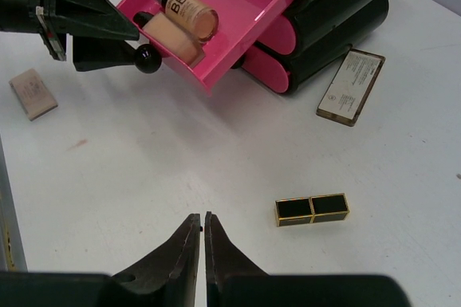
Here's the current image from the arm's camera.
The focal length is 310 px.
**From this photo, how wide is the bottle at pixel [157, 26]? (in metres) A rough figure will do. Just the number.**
0.03

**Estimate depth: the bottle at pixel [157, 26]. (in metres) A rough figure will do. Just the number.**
0.33

